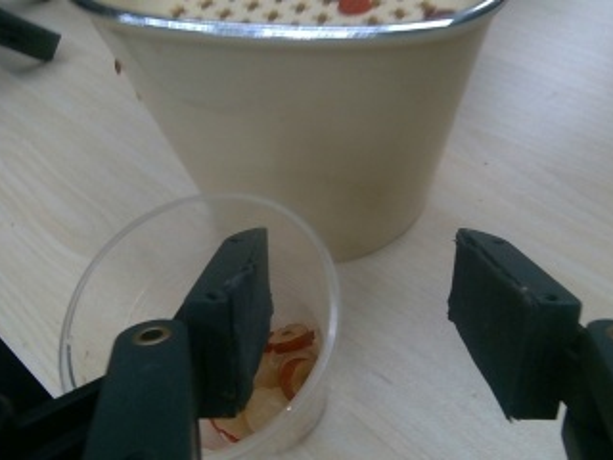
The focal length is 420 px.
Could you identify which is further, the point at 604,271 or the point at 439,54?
the point at 604,271

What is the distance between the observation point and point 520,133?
0.25 meters

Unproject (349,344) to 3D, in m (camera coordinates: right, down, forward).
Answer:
(0.020, 0.053, 0.192)

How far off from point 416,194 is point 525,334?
13.4cm

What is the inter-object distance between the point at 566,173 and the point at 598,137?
0.04 metres

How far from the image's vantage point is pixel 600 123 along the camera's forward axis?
252mm

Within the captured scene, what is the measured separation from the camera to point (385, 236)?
0.21 meters

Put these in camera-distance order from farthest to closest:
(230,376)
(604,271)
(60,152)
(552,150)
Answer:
(60,152) > (552,150) > (604,271) > (230,376)

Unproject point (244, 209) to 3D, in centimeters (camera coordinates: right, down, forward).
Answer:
(-2.3, -0.8, 15.9)

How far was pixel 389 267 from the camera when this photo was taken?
8.32 inches

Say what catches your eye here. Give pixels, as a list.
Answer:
- small clear cup (294, 282)

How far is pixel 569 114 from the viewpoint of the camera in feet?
0.85

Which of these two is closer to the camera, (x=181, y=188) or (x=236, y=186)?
(x=236, y=186)

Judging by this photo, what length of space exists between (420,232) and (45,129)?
261 mm

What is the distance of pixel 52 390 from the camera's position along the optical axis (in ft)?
0.65

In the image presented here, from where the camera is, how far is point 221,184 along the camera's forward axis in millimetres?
183

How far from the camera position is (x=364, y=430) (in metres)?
0.17

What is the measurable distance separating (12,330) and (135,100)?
168 mm
